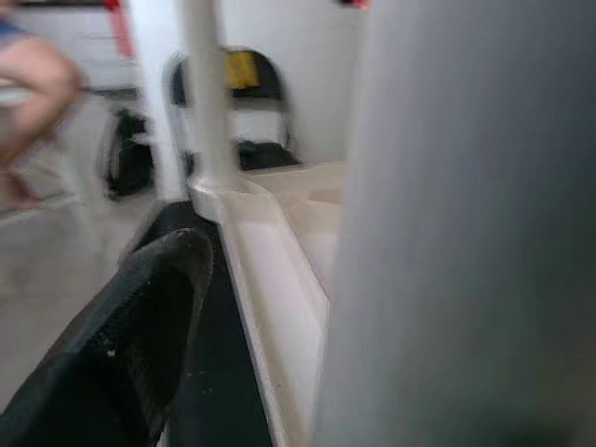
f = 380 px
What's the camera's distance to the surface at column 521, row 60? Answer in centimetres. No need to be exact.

about 6 cm

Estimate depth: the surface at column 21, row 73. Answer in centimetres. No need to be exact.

about 88 cm

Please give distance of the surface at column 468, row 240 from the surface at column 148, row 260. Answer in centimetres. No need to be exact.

about 6 cm

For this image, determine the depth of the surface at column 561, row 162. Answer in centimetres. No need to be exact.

about 6 cm

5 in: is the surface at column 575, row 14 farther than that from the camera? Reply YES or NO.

NO

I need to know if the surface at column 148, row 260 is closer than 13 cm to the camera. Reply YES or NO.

YES

